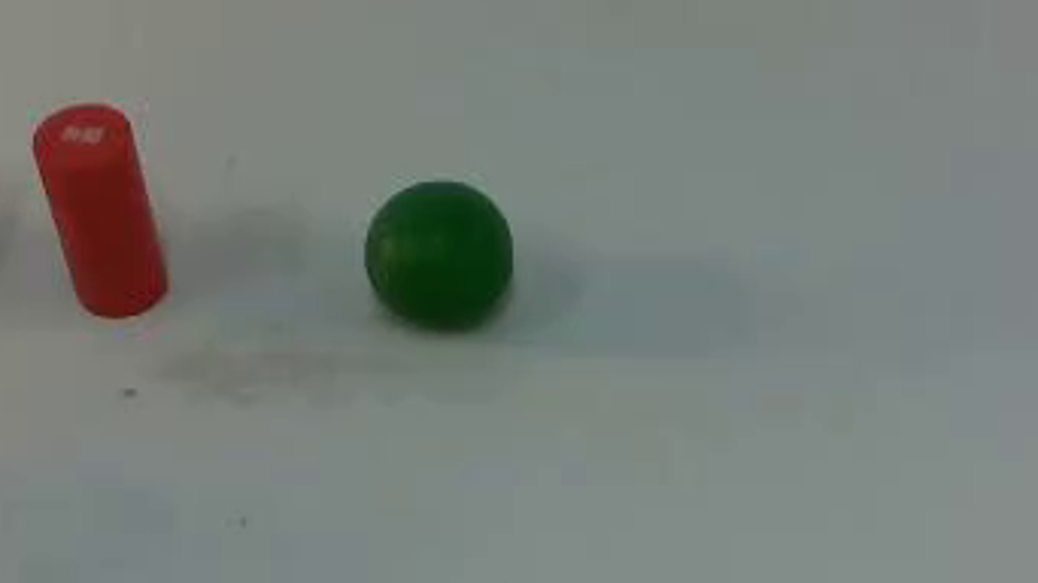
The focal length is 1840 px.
[request] If the green ball tows the red cylinder at pixel (83,144) behind it, which way is the pair heading in the image, left or right?
[reply] right
[request] If your gaze crosses the photo side to side and lands on the green ball earlier than the red cylinder at pixel (83,144), which edge is it heading toward, left or right?
[reply] left
